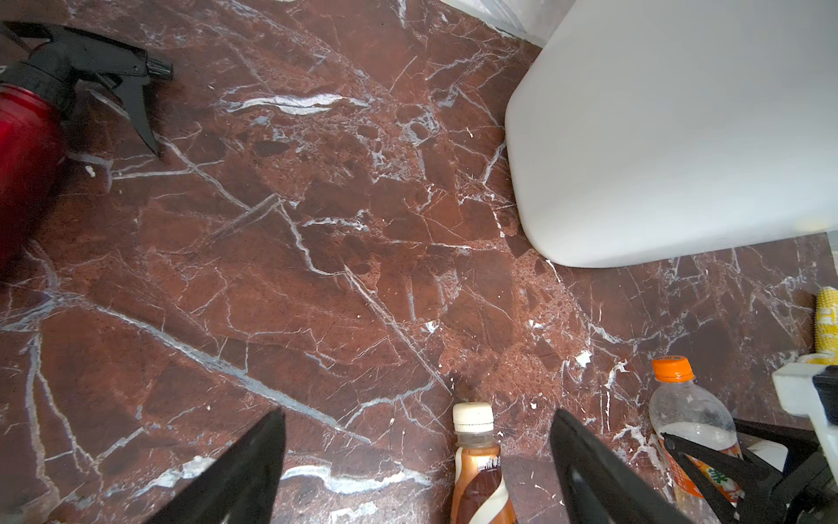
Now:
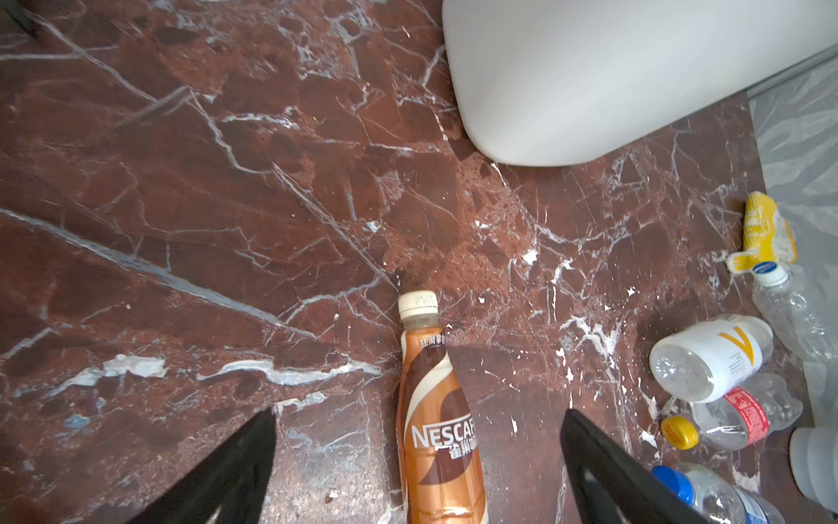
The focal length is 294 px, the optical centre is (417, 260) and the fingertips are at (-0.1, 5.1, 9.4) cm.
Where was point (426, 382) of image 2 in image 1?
[483, 513]
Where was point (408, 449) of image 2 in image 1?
out of view
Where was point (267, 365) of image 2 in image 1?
[325, 472]
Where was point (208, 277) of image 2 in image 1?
[279, 379]
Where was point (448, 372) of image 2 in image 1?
[504, 502]
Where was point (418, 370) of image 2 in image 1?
[474, 497]
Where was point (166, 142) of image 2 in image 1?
[255, 247]
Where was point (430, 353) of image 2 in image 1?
[486, 478]
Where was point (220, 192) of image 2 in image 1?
[296, 295]
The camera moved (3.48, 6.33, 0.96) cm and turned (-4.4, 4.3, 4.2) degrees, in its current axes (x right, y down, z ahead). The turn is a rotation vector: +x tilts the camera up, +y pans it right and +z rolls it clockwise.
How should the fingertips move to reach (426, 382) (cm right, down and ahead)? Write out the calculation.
In image 1: (483, 513)
Lens distortion: small, but non-square pixels can throw off triangulation
Depth: about 21.0 cm
Right of the camera: about 0.7 cm
Down from the camera: about 8.1 cm
From the fingertips = (right, down, depth) - fingertips = (0.7, 8.1, 21.0) - (-0.1, 5.1, 9.4) = (0.8, 3.0, 11.6) cm
Is that point where the fingertips would close? no
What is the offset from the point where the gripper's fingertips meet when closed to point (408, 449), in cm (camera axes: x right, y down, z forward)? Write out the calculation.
In image 1: out of view, so can't triangulate
Depth: about 19.9 cm
Right of the camera: about -0.6 cm
Down from the camera: about 11.9 cm
From the fingertips = (right, down, depth) - fingertips = (-0.6, 11.9, 19.9) - (-0.1, 5.1, 9.4) = (-0.5, 6.8, 10.5) cm
Is that point where the fingertips would close? no
